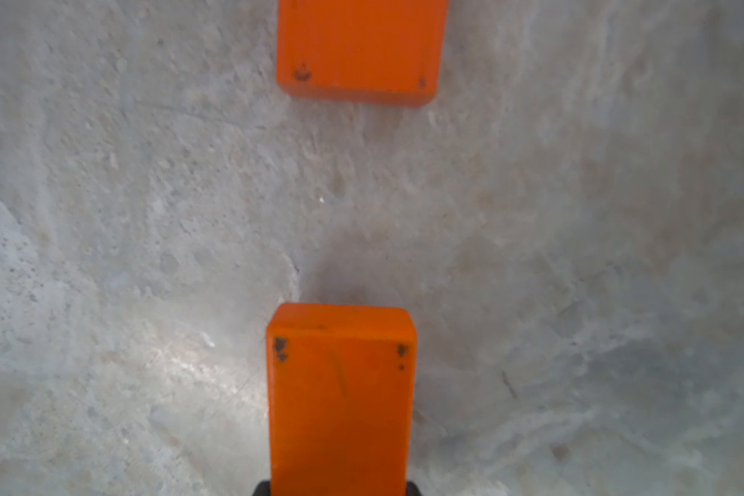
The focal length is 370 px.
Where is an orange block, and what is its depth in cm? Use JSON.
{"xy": [362, 6], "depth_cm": 6.4}
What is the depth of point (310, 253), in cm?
9.1
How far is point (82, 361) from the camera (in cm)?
10.5
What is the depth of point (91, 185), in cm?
9.1
